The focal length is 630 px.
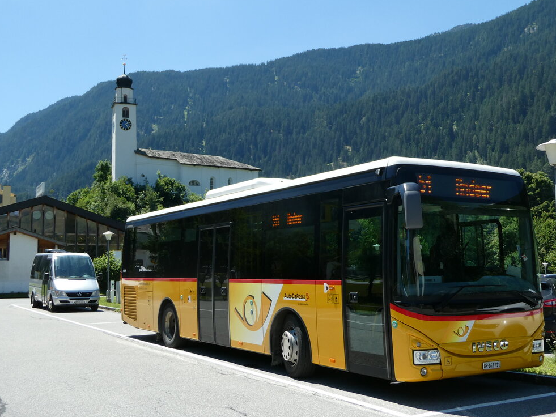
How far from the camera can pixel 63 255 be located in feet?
95.8

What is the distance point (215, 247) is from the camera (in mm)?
12414

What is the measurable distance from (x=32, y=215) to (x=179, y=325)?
3674 cm

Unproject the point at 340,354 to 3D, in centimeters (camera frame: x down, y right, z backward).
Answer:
(200, 85, -864)

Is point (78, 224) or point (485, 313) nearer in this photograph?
point (485, 313)

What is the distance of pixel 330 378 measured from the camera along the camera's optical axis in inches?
392

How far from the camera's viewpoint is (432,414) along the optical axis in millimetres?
7313

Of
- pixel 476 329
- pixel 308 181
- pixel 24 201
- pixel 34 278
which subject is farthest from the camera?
pixel 24 201

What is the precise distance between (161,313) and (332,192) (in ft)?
23.9

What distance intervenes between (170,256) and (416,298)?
8027 millimetres

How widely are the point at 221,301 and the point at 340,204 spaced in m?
4.10

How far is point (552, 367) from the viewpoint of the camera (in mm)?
9639

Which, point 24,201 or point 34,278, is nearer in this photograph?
point 34,278

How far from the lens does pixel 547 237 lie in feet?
183

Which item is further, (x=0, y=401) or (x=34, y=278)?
(x=34, y=278)

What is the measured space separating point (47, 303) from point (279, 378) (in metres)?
21.6

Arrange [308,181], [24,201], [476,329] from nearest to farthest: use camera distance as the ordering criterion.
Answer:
[476,329], [308,181], [24,201]

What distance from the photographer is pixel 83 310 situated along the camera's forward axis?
29.0 meters

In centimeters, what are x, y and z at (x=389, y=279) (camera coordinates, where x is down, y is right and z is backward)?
(87, 136, -777)

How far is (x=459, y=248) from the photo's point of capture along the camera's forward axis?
25.8 ft

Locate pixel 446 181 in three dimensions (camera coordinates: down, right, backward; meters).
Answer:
(-0.35, 2.17, -8.15)

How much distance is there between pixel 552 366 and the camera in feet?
32.1

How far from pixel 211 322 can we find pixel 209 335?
0.28m
